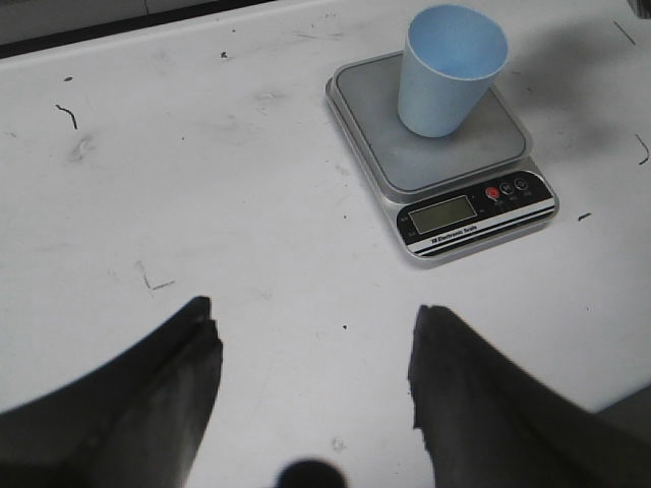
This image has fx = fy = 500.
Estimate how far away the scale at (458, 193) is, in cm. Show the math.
Physical span ≈ 14.4 cm
Opposite edges: (370, 183), (510, 113)
Apparent span = sqrt((510 - 370)^2 + (183 - 113)^2) = 157 px
Distance = focal length * physical span / apparent span = 500 * 14.4 / 157 = 45.9 cm
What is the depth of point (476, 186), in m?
0.426
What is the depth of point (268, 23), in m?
0.532
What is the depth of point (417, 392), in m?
0.116
